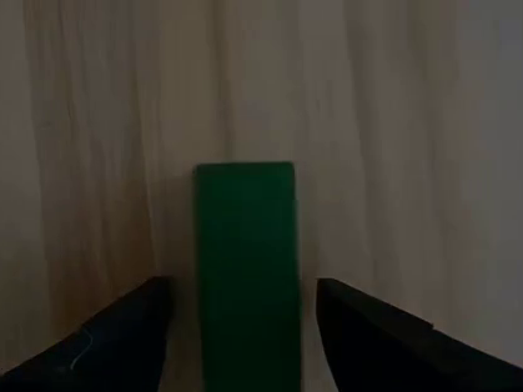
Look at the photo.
the green block at x=245, y=300 separation from fingertips (inches): 0.6
